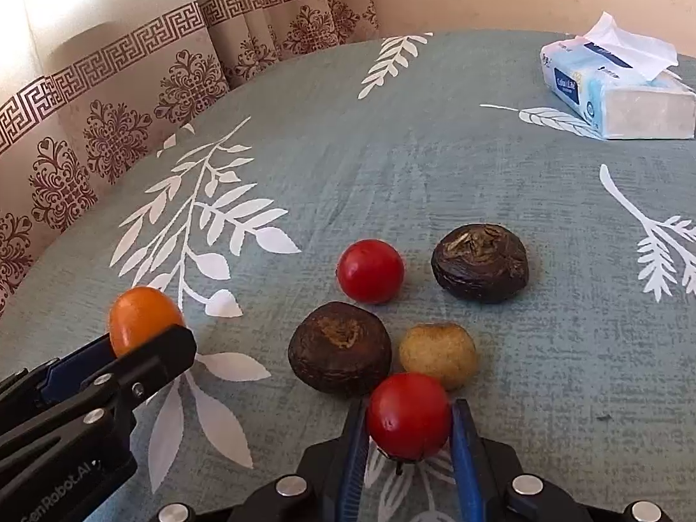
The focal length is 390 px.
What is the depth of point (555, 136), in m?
0.242
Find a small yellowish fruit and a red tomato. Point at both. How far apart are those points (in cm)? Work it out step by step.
Small yellowish fruit: pixel (439, 356), depth ≈ 13.4 cm
Red tomato: pixel (408, 417), depth ≈ 10.8 cm
Offset across the image ≈ 1.8 cm
Depth offset = 13.4 − 10.8 = 2.6 cm
Distance = √(offset across the image² + depth offset²) = √(1.8² + 2.6²) = 3.2 cm
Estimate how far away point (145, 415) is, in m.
0.158
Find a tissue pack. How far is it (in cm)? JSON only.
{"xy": [621, 88], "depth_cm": 20.4}
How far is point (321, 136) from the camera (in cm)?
30.0
